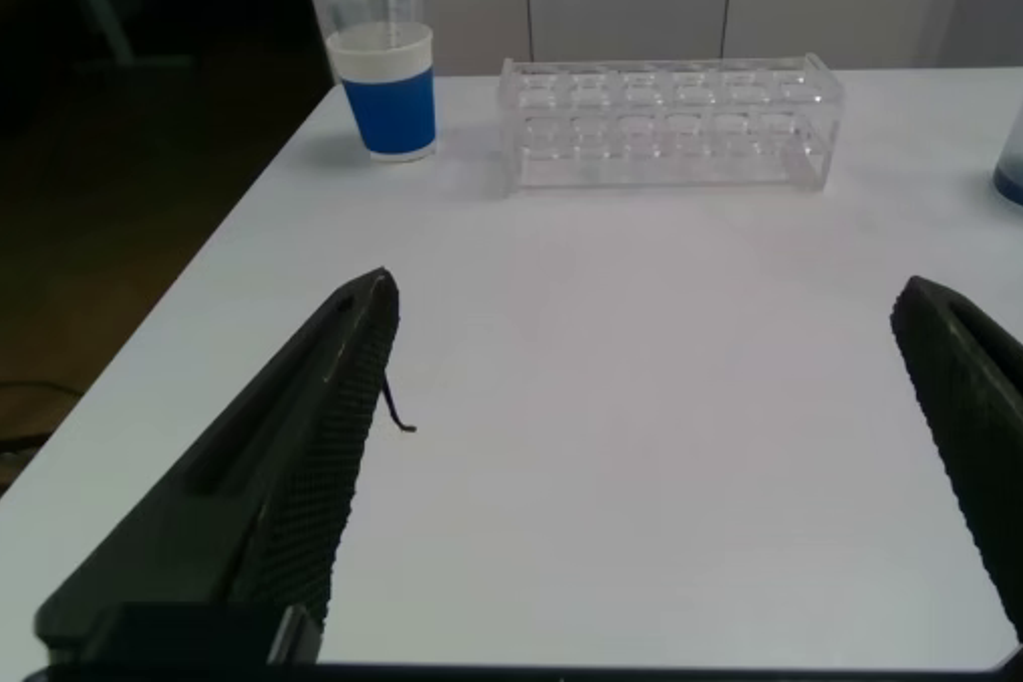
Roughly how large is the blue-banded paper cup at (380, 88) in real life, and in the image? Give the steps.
Real size ~ 10.1 cm
Opposite edges: (378, 22), (384, 159)
Size in pixels = sqrt((384 - 378)**2 + (159 - 22)**2) = 137 px
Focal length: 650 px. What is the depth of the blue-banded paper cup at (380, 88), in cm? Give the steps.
Distance from the camera = focal length * real size / size in pixels = 650 * 10.1 / 137 = 47.9 cm
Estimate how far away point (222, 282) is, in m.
0.407
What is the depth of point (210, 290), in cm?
40.2
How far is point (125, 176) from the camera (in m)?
2.099
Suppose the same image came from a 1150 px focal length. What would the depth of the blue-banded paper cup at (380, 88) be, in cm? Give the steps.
Distance from the camera = focal length * real size / size in pixels = 1150 * 10.1 / 137 = 84.8 cm
